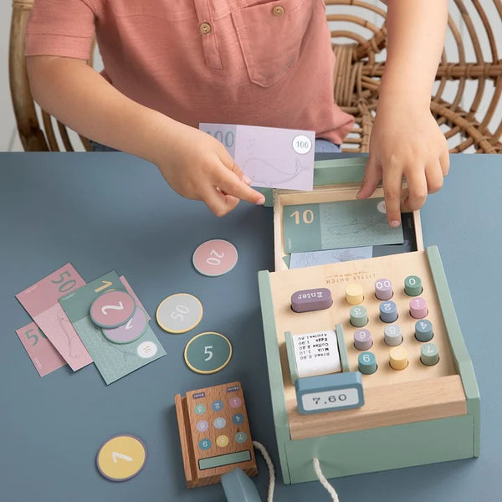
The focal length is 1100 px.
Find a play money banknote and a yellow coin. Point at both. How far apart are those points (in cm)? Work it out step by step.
Play money banknote: at (337, 226), depth ≈ 96.0 cm
Yellow coin: at (121, 458), depth ≈ 86.5 cm
Difference in the image plane ≈ 25.6 cm
Depth difference = 96.0 − 86.5 = 9.5 cm
Distance = √(difference in the image plane² + depth difference²) = √(25.6² + 9.5²) = 27.3 cm
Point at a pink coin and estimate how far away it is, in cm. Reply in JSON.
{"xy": [112, 309], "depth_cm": 94.8}
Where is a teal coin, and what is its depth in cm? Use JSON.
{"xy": [207, 352], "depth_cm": 91.6}
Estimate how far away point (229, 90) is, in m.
1.16
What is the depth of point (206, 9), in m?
1.07
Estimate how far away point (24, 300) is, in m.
0.97
